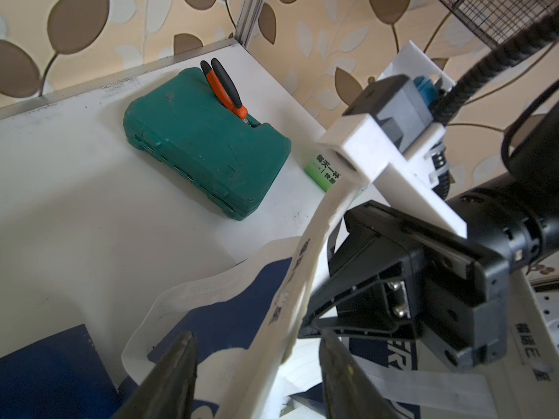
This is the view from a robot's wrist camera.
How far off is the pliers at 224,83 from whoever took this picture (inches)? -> 15.3 inches
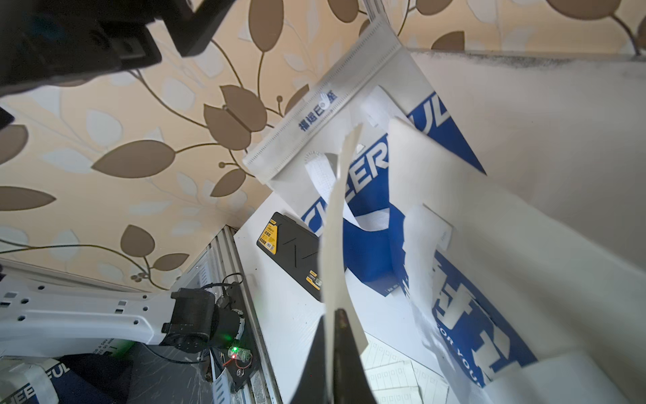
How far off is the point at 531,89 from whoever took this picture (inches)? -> 14.7 inches
